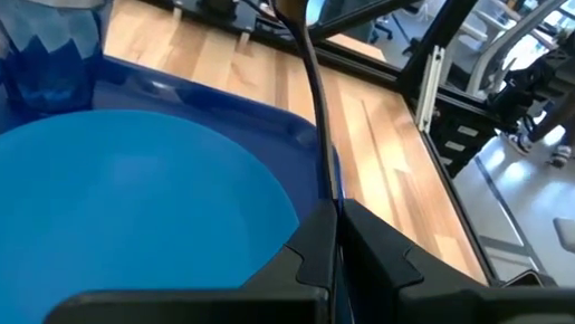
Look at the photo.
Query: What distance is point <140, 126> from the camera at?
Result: 33.7 cm, roughly.
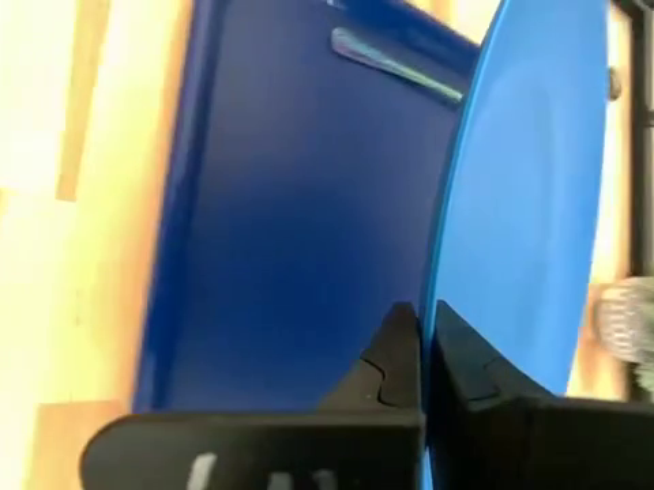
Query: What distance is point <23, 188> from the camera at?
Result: 20.8 cm, roughly.
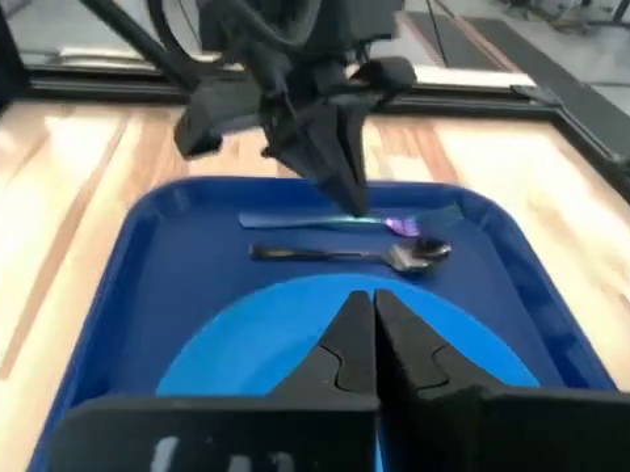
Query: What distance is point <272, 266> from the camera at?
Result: 36.3 cm, roughly.
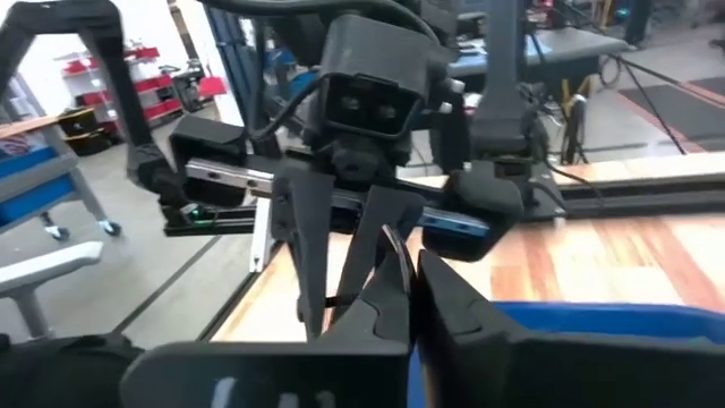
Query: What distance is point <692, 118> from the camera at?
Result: 272.5 cm, roughly.
